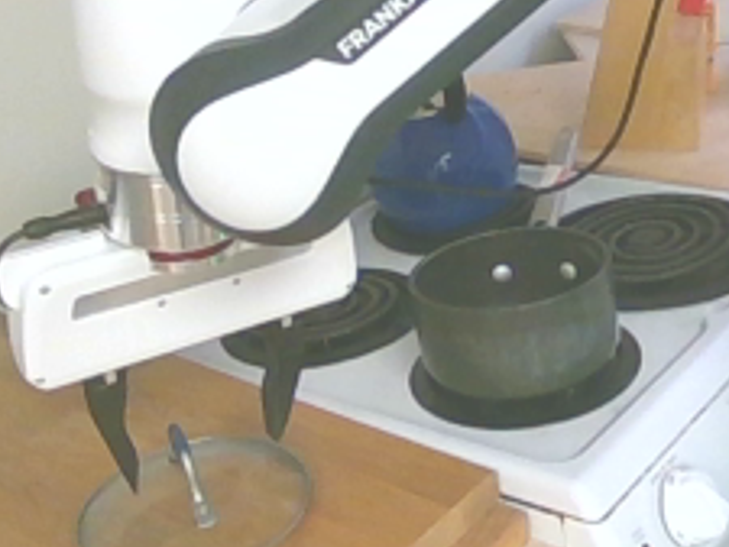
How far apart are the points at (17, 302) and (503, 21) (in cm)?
32.3
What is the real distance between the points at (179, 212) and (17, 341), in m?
0.115
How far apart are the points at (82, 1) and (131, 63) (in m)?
0.039
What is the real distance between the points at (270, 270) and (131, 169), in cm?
11.5
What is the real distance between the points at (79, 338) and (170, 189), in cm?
10.4
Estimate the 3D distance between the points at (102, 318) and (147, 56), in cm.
15.9
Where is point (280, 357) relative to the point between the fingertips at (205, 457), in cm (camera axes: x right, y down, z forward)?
4.9, -6.4, -1.4
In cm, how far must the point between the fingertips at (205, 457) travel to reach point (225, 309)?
11.7
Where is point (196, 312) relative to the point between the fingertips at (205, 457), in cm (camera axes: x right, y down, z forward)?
1.1, -9.7, -7.0
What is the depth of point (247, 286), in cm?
76.0
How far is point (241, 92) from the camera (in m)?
0.558
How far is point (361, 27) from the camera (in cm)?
54.7
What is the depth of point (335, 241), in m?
0.777
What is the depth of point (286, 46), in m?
0.555
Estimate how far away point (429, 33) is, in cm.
54.8
